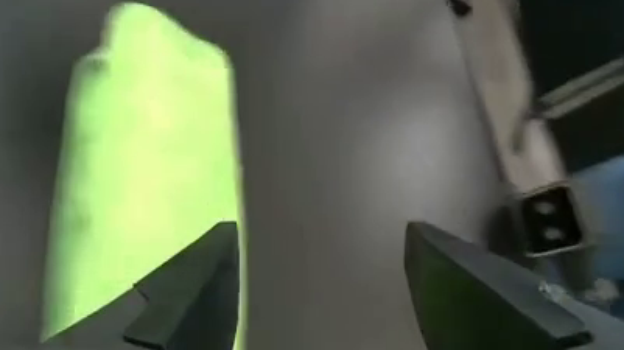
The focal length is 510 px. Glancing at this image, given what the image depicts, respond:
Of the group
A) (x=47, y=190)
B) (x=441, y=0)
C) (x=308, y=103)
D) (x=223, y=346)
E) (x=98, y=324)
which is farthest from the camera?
(x=441, y=0)

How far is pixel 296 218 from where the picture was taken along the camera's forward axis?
0.862ft

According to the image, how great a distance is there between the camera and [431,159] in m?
0.344

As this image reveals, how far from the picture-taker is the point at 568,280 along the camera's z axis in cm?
34.2

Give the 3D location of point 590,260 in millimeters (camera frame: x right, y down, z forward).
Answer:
(180, 56, 339)

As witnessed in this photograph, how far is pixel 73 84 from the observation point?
218 millimetres

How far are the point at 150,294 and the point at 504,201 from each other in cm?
34.4

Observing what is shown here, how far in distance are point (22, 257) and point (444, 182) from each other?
0.255 m

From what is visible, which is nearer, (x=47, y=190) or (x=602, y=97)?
(x=47, y=190)

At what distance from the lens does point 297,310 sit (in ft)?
0.801

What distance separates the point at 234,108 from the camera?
26.5 centimetres

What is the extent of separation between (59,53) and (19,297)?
109 mm

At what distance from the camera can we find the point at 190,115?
234 mm

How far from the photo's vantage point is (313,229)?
266 mm

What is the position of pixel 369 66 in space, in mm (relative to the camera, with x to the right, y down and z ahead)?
(38, -73, 342)

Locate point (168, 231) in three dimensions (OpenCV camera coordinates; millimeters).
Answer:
(-60, 23, 207)

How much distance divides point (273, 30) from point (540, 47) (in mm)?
2084

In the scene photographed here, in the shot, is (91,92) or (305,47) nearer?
(91,92)

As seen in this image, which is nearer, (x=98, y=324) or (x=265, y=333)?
(x=98, y=324)

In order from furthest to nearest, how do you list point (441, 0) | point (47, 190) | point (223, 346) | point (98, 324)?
point (441, 0) > point (47, 190) > point (223, 346) > point (98, 324)

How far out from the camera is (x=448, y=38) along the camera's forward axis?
0.412 metres

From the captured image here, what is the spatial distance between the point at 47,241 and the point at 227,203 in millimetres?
78

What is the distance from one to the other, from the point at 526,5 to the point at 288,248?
2281mm
